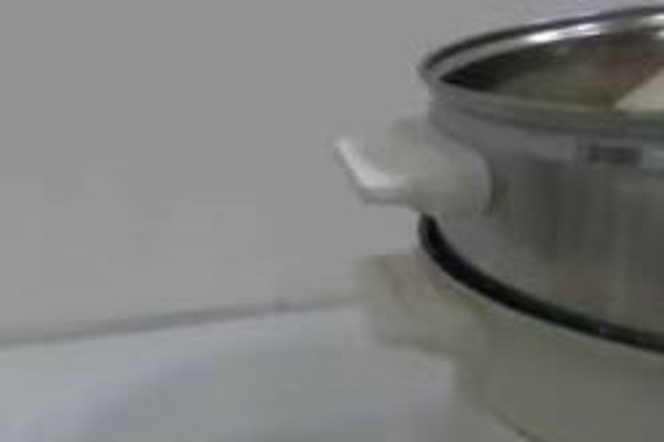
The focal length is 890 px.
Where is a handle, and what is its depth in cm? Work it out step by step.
Location: (413, 167)
Opposite edges: (344, 167), (485, 167)
Apparent size = 485 - 344 = 141 px
Physical size ≈ 5.3 cm
Distance = focal length · physical size / apparent size = 890 · 5.3 / 141 = 33.5 cm
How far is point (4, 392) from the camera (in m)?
0.623
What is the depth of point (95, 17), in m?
0.621
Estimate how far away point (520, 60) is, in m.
0.426
